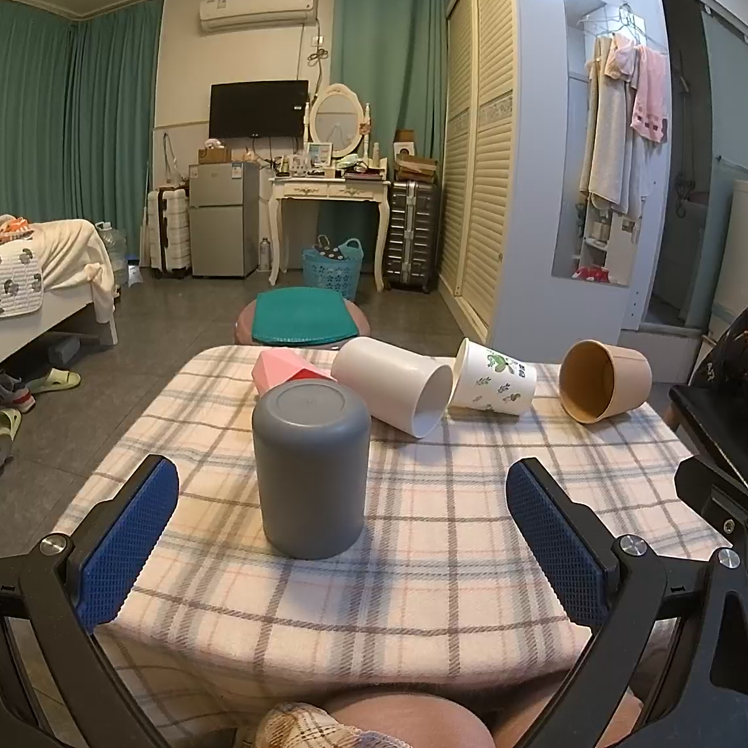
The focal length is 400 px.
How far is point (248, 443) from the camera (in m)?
0.349
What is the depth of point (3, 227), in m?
1.179
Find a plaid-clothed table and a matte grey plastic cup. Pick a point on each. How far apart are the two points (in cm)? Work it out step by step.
Plaid-clothed table: pixel (422, 552), depth: about 24.3 cm
Matte grey plastic cup: pixel (310, 469), depth: about 20.9 cm
Difference in the image plane: about 10.2 cm
Depth difference = 24.3 - 20.9 = 3.4 cm
Straight-line distance = sqrt(difference in the image plane^2 + depth difference^2) = sqrt(10.2^2 + 3.4^2) = 10.8 cm
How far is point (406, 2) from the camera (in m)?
2.101
